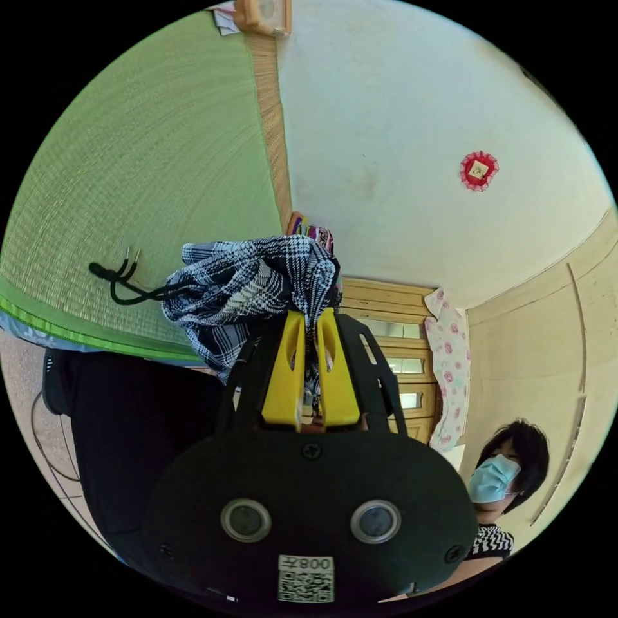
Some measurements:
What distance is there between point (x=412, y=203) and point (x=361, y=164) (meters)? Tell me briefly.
Straight line: 0.47 m.

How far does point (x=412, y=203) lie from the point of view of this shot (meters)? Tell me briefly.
The camera is 1.02 m from point (x=412, y=203).

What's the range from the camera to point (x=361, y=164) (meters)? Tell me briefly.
That's 0.82 m.

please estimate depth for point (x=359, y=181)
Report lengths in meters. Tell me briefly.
Somewhere near 0.95 m.

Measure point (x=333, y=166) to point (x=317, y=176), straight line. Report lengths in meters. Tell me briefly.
I get 0.12 m.

